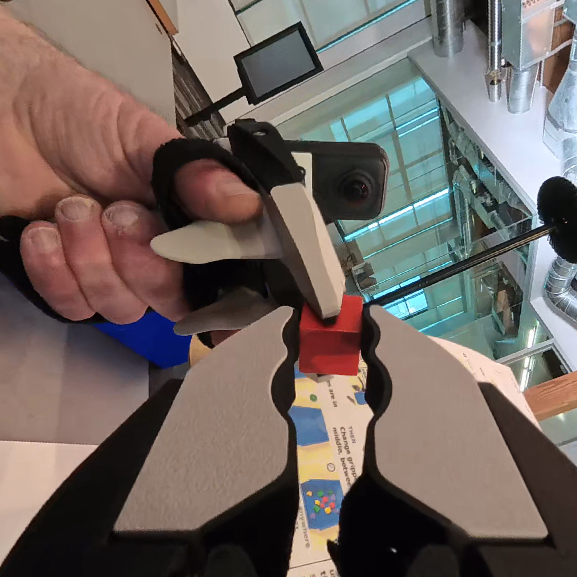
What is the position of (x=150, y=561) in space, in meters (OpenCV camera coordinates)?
(-0.020, 0.040, 0.057)

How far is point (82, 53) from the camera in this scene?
890 millimetres

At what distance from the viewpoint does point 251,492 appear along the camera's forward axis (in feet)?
0.21

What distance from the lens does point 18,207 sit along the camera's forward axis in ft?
0.64

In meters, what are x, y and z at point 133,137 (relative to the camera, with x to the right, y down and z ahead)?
(-0.062, -0.060, 0.188)

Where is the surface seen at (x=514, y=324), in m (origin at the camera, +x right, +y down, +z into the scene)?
(2.799, 0.476, 4.618)

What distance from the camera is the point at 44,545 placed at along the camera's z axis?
61mm

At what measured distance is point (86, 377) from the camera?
16.76 inches

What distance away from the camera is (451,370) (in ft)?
0.30

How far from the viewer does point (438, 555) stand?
0.05m

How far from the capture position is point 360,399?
1.076 feet

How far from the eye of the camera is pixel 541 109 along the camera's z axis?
364.3 centimetres
